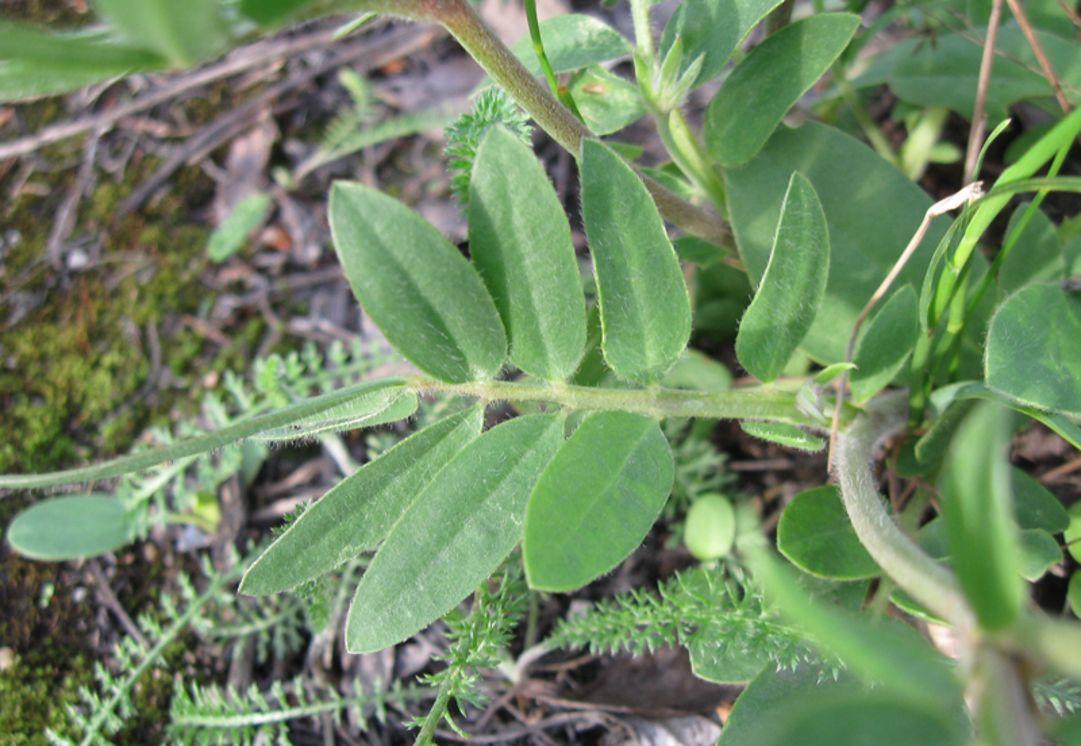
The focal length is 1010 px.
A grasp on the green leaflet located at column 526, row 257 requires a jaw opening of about 1.0 centimetres.
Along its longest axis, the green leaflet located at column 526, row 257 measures 2.7 centimetres.
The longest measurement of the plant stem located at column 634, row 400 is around 4.6 centimetres.
